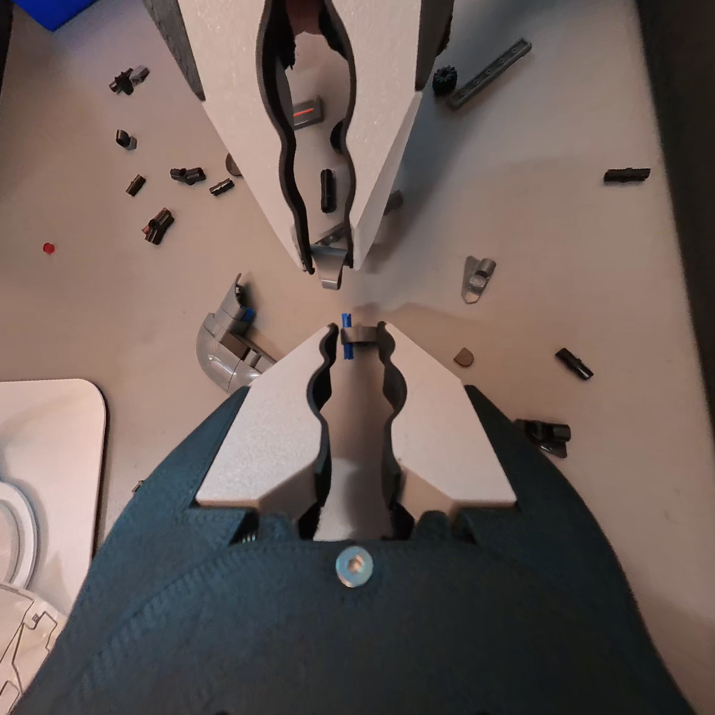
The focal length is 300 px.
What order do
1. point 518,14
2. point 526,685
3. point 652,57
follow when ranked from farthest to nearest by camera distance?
point 518,14, point 652,57, point 526,685

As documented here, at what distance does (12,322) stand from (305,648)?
34.5 cm

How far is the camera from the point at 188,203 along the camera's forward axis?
21.2 centimetres

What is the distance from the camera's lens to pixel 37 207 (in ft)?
0.832

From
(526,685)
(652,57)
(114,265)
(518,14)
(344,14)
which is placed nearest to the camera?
(526,685)

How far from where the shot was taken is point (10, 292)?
0.248m

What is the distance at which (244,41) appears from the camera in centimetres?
8.6

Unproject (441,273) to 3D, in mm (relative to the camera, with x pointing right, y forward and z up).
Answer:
(45, 160, 45)

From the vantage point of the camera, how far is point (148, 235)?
0.680 feet

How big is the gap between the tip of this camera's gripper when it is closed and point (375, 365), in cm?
2.5

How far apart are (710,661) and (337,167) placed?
28.3 centimetres

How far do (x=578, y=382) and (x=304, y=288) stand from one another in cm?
15.0

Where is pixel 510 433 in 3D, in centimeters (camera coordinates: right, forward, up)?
(4.0, 7.8, -2.0)

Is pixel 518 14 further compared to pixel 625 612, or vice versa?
pixel 518 14

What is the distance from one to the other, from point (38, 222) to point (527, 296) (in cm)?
37.4

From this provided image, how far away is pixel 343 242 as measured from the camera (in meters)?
0.177

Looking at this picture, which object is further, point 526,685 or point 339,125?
point 339,125

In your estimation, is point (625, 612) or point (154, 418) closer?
point (625, 612)

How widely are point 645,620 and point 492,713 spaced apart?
0.144 m

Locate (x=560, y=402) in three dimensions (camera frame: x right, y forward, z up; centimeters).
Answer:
(9.3, 13.8, -2.1)

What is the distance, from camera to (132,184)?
8.68 inches

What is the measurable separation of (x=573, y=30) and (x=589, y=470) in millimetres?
224

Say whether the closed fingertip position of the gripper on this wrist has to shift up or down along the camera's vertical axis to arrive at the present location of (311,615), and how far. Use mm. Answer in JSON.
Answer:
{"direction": "down", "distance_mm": 53}

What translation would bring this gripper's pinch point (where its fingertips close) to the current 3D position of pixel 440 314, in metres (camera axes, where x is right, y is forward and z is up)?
(0.043, 0.006, 0.007)

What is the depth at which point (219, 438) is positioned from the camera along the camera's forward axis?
7.6 cm

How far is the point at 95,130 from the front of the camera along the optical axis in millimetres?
248

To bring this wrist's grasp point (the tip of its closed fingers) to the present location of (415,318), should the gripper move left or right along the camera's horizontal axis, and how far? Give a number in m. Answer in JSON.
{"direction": "right", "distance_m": 0.031}
